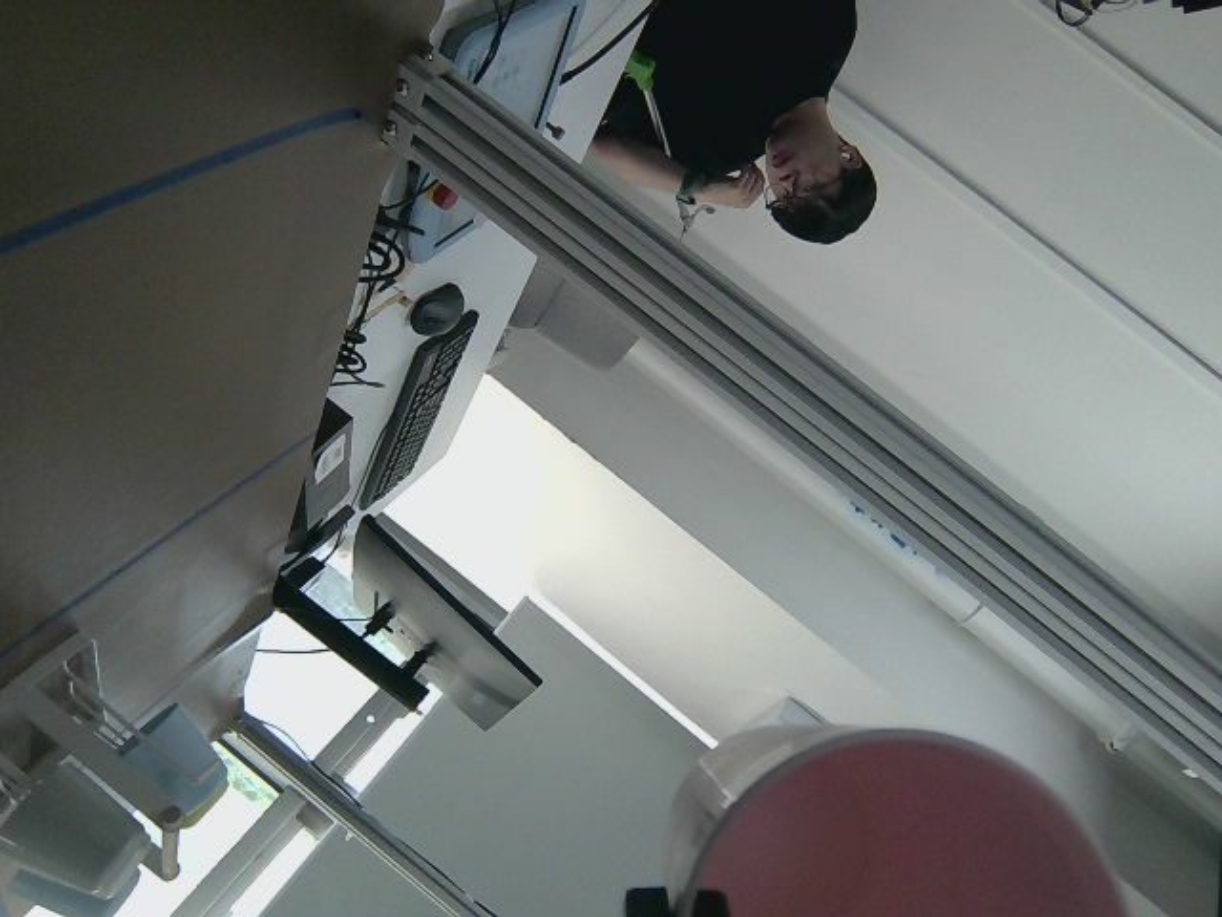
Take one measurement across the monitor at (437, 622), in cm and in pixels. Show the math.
True size ~ 31.2 cm
Edge pixels: (354, 549), (523, 698)
Apparent size = sqrt((523 - 354)**2 + (698 - 549)**2) = 225 px
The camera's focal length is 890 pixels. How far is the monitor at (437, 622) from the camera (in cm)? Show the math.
Distance from the camera = focal length * true size / apparent size = 890 * 31.2 / 225 = 123.4 cm
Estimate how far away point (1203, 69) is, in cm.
191.8
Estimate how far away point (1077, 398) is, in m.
2.463
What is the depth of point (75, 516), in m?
0.658
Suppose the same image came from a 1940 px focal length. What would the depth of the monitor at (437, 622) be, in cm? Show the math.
Distance from the camera = focal length * true size / apparent size = 1940 * 31.2 / 225 = 269.0 cm
